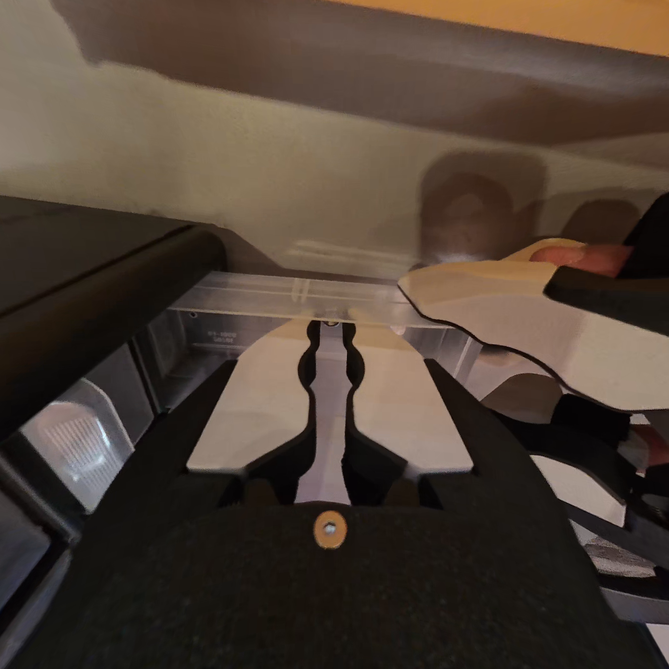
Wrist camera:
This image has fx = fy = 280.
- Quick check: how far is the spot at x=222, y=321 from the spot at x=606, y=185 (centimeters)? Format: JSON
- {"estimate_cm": 18.6}
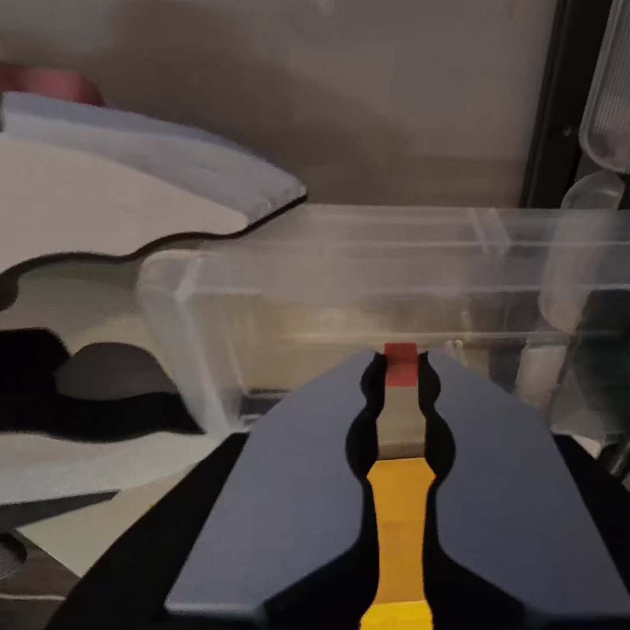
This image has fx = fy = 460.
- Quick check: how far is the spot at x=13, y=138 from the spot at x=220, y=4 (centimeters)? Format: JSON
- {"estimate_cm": 10.4}
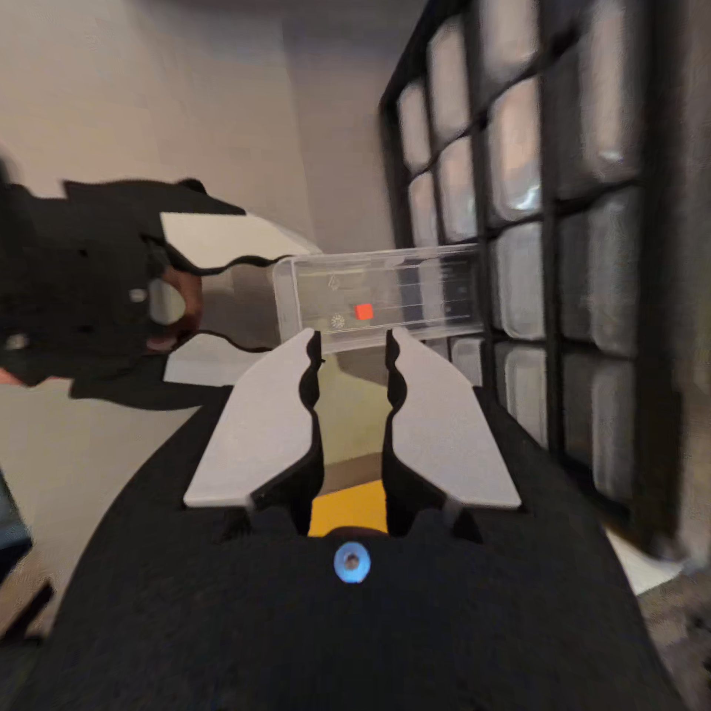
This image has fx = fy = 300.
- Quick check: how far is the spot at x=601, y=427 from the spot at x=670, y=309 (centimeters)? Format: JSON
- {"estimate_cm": 5.0}
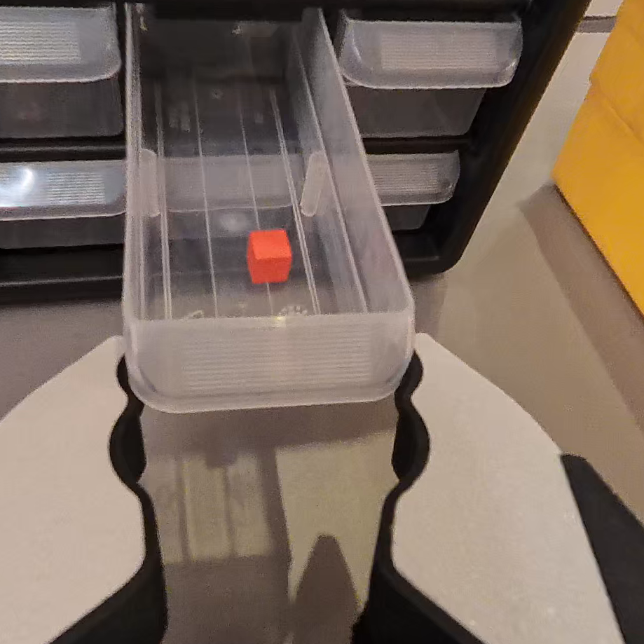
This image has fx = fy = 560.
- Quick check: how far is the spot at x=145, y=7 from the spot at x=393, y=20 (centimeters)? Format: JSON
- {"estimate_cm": 7.1}
